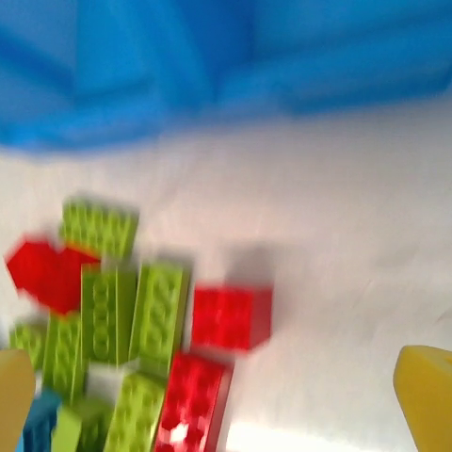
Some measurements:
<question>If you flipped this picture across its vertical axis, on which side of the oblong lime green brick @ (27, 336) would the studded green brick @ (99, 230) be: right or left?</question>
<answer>left</answer>
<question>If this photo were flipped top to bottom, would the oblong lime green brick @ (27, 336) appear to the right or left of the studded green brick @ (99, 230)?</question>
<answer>left</answer>
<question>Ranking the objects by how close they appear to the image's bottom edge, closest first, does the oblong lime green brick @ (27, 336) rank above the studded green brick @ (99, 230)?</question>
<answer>yes</answer>
